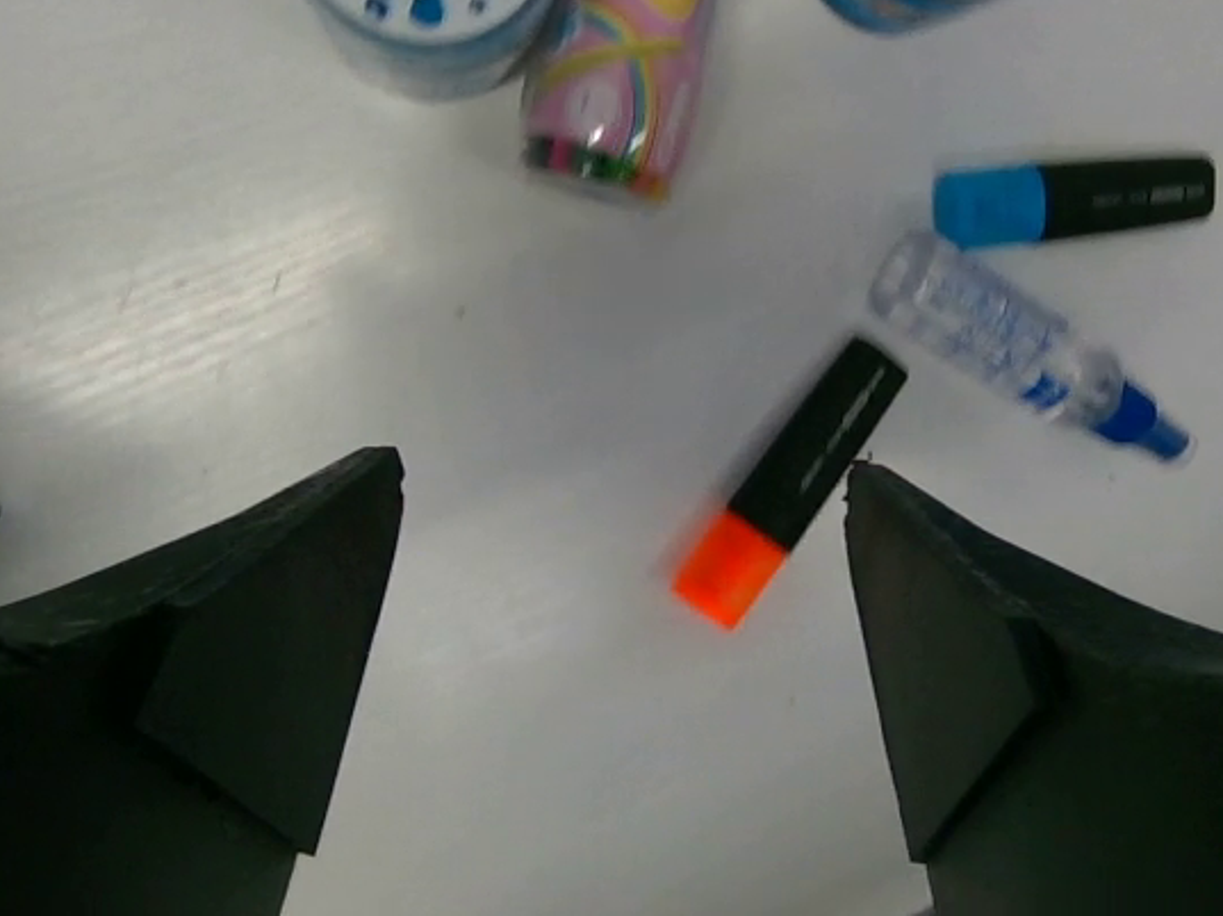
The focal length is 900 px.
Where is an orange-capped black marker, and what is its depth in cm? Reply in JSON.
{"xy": [791, 481], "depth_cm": 28.7}
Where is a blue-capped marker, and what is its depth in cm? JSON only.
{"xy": [1076, 199], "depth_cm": 29.2}
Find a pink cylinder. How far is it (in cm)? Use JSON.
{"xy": [634, 17], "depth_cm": 22.7}
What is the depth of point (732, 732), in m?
0.313
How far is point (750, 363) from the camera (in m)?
0.293
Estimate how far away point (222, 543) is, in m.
0.100
